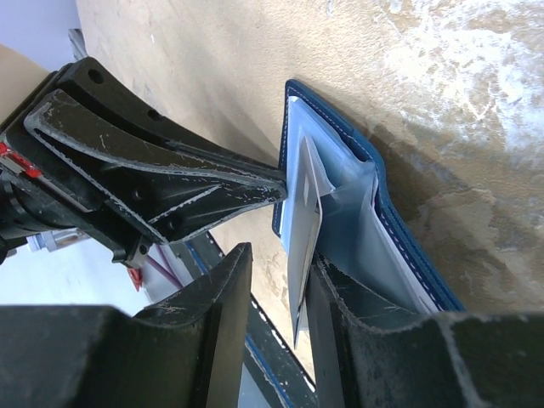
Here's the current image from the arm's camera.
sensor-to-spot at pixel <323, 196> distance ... 128 mm
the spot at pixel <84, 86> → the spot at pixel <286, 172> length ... 106 mm
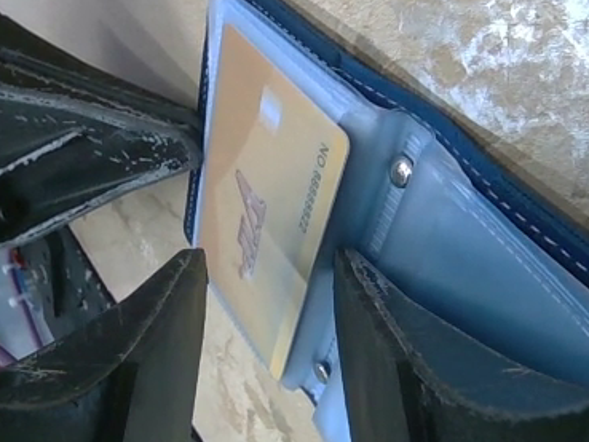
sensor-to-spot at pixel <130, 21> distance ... 223 mm
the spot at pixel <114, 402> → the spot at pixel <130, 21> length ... 185 mm
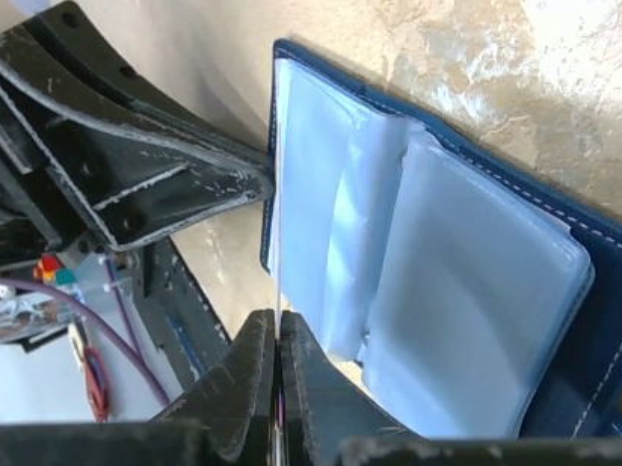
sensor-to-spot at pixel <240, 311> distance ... 326 mm
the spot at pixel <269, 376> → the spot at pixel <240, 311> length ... 232 mm
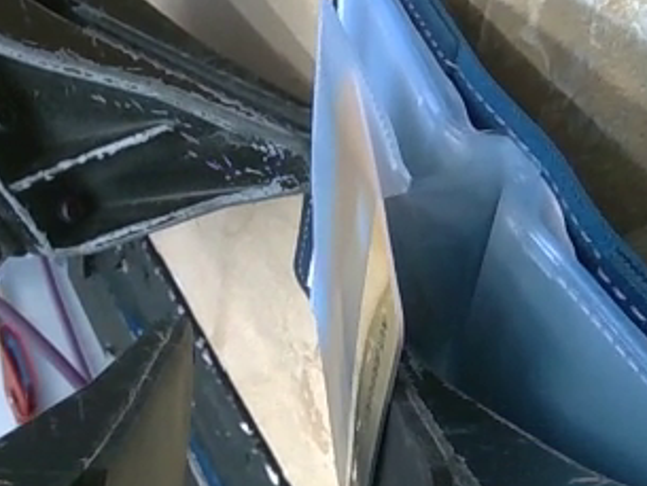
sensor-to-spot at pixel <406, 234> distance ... 138 mm
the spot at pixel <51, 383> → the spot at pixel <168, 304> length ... 377 mm
